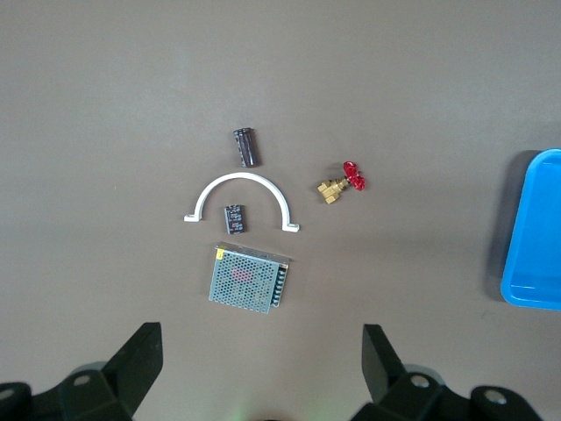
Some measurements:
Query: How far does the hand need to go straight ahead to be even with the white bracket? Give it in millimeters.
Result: About 416 mm
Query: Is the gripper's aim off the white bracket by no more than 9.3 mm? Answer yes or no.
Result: No
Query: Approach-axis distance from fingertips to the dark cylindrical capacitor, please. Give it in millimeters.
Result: About 403 mm
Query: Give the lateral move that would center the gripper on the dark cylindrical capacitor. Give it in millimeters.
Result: 54 mm to the left
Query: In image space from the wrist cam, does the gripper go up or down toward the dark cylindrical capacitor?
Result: Up
